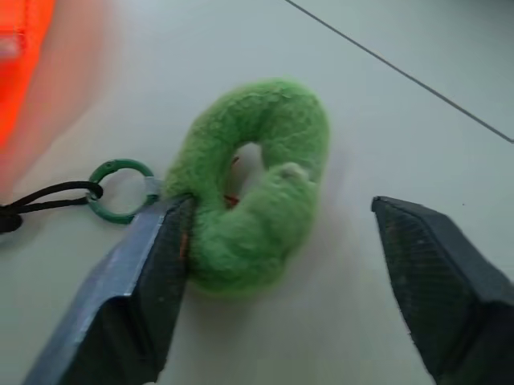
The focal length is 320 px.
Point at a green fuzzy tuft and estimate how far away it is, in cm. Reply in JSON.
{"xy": [243, 244], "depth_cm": 8.6}
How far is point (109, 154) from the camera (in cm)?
11.9
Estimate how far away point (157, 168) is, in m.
0.12
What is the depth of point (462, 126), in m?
0.15
